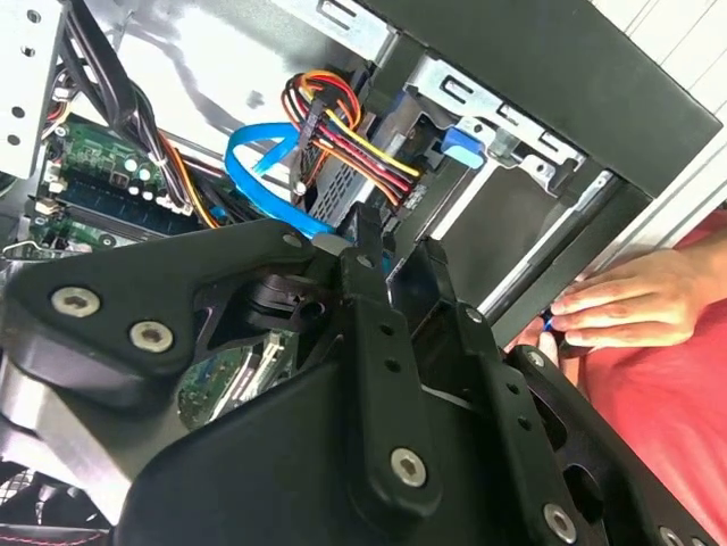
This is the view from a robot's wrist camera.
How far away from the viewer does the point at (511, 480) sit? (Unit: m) ~0.070 m.
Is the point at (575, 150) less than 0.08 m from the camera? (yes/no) No.
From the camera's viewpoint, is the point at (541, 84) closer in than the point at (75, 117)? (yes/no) Yes.
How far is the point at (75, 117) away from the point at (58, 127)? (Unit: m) ~0.013 m.
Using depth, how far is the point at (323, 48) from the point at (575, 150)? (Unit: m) ~0.188 m.
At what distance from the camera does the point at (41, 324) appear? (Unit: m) ~0.061 m.
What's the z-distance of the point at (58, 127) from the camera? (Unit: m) ~0.277 m.
